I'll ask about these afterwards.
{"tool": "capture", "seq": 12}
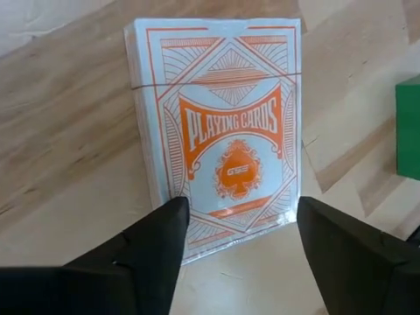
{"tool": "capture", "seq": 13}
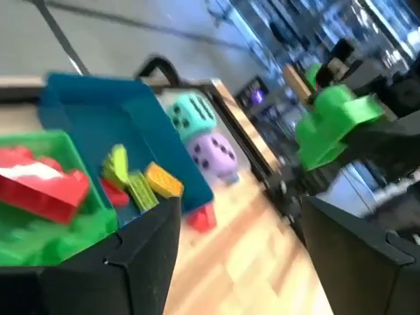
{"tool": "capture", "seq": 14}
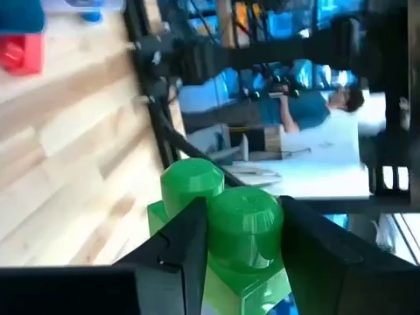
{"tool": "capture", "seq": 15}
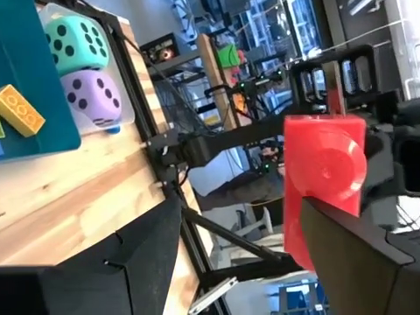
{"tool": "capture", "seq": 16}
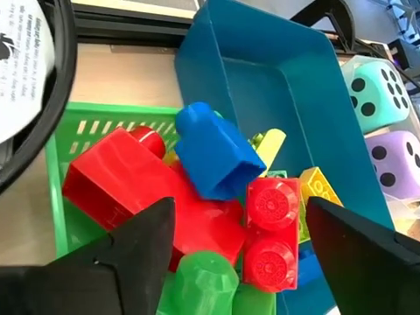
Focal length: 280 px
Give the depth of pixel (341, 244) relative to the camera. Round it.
3 inches
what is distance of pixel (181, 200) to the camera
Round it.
6 inches
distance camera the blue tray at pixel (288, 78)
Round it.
14 inches
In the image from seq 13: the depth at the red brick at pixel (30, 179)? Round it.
11 inches
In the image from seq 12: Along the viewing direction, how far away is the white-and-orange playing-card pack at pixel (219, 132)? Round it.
4 inches
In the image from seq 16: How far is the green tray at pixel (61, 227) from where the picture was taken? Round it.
5 inches
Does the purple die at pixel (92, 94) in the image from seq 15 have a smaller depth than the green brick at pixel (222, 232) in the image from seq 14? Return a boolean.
False
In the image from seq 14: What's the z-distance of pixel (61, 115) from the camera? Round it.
15 inches
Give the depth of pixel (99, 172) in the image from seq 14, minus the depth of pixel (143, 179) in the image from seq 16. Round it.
12 inches
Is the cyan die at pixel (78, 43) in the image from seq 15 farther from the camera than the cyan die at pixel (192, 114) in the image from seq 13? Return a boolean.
False
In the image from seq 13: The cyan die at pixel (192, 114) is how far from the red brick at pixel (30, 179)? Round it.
12 inches
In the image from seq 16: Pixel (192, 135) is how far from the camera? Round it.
6 inches
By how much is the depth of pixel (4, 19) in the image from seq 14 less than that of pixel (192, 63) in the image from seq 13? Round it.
107 inches
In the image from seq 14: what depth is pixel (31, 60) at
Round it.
12 inches
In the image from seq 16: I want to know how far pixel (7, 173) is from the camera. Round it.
3 inches
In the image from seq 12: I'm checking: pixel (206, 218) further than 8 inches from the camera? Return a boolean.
False
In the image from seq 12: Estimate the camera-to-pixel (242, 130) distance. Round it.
4 inches
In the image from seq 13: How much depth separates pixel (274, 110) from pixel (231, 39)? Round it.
52 inches
